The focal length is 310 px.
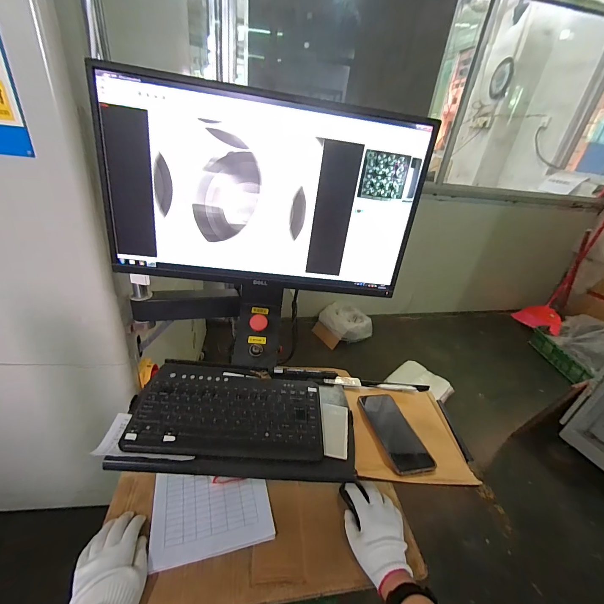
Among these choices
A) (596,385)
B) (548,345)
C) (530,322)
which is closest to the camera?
(596,385)

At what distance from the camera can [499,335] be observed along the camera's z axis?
2.170 metres

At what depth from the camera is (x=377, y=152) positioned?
20.54 inches

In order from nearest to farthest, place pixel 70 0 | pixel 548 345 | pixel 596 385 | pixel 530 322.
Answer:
pixel 70 0
pixel 596 385
pixel 548 345
pixel 530 322

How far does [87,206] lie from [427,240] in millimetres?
2207

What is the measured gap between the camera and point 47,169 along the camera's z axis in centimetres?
54.0

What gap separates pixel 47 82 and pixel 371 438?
799 mm

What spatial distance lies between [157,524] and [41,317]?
54.3cm

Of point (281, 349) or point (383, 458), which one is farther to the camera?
point (281, 349)

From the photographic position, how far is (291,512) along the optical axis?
59.3cm

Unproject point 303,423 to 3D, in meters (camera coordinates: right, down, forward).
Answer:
(0.002, 0.211, 0.530)

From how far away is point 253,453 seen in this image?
1.585 ft

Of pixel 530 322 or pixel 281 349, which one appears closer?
pixel 281 349

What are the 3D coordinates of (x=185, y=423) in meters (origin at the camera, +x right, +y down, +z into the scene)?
(-0.193, 0.202, 0.508)

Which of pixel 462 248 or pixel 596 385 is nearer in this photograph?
pixel 596 385

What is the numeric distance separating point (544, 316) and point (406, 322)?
1.118m

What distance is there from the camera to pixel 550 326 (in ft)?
7.308

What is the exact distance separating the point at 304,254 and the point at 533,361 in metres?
2.150

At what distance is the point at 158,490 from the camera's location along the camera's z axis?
0.598 m

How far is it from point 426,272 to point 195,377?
2.245 meters

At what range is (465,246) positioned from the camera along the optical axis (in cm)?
228.2

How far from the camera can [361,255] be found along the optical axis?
60.5 cm

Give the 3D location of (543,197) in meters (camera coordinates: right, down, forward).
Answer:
(1.580, -0.684, 1.995)
